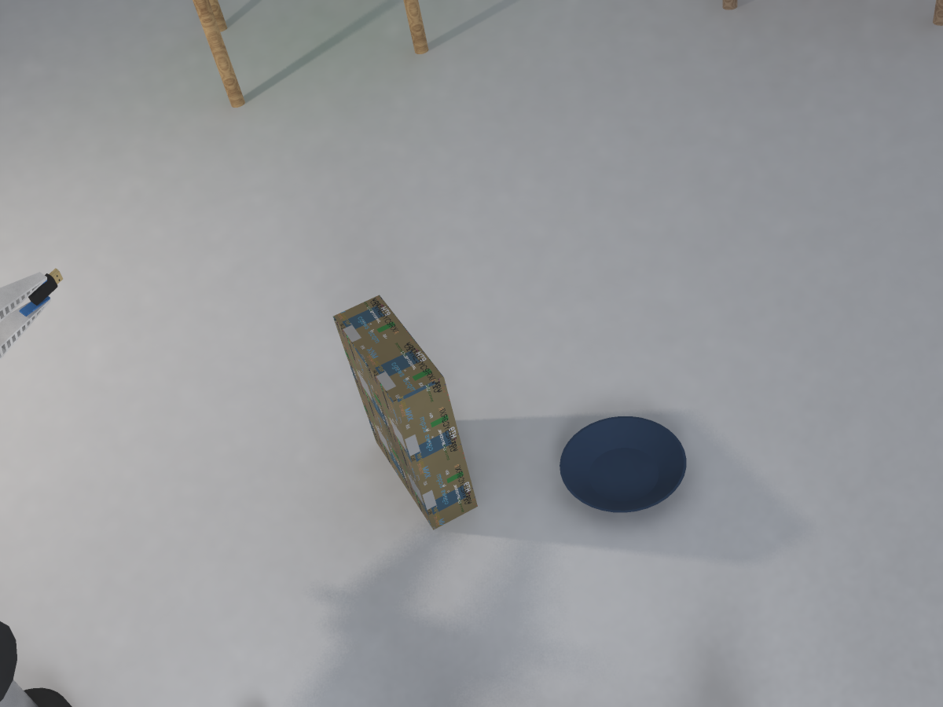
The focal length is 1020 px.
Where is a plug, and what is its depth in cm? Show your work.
Position in the image: (46, 287)
Edges: (31, 301), (59, 272)
Size in the image = sqrt((59 - 31)^2 + (301 - 272)^2) = 40 px
Real size: about 4.1 cm
Depth = focal length * real size / size in the image = 1020 * 4.1 / 40 = 104.5 cm
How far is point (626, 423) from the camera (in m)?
1.202
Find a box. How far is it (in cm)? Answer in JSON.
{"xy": [408, 410], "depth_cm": 103.5}
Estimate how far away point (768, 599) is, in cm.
102.6
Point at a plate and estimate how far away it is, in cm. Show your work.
Position in the image: (622, 464)
Edges: (559, 464), (685, 464)
Size in the image = 685 - 559 = 126 px
Real size: about 14.1 cm
Depth = focal length * real size / size in the image = 1020 * 14.1 / 126 = 114.1 cm
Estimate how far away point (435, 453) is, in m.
1.090
